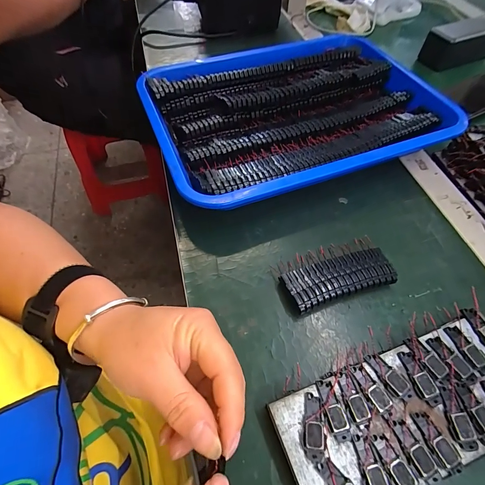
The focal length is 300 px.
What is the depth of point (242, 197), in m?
0.369
